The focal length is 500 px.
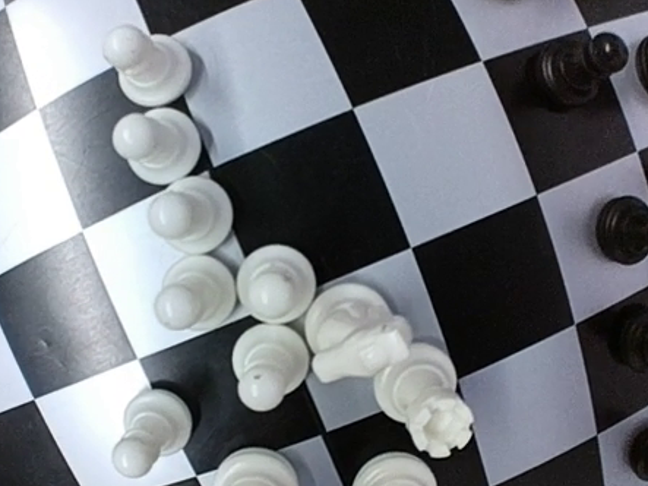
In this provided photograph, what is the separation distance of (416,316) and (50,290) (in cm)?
8.3

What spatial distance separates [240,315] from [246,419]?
24mm

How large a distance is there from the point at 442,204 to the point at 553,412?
58 mm

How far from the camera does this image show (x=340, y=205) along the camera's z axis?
4.10 inches

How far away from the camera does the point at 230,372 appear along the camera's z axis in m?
0.105

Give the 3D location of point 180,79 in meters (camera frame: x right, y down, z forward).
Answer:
(-0.029, -0.034, 0.097)

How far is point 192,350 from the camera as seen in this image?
105mm

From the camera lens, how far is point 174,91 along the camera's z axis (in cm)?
9.7

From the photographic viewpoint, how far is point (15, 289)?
10.2cm

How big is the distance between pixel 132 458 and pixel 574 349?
0.100 metres

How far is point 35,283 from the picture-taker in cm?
10.3

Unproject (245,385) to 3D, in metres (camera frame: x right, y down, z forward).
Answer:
(-0.013, 0.024, 0.082)

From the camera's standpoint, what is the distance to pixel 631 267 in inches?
4.23

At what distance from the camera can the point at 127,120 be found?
79 mm

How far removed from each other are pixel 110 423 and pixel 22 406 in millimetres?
25

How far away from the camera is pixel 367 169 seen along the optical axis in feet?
0.341

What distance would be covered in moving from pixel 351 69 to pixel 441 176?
29 mm

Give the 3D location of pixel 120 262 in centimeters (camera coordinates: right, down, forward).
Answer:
(-4.4, 0.4, 10.3)
